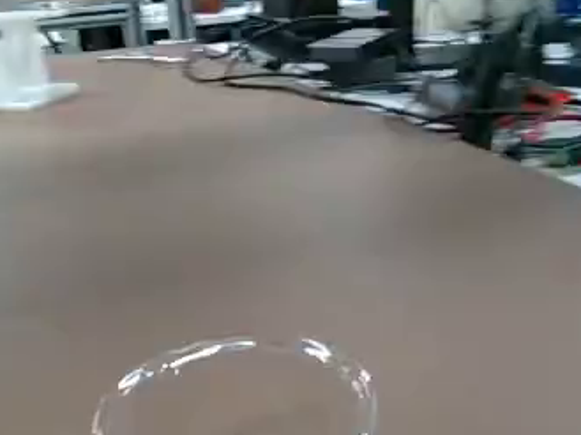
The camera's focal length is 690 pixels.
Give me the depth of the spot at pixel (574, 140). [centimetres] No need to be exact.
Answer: 49 cm.
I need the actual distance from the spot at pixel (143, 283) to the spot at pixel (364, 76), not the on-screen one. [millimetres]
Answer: Best guess: 535 mm.
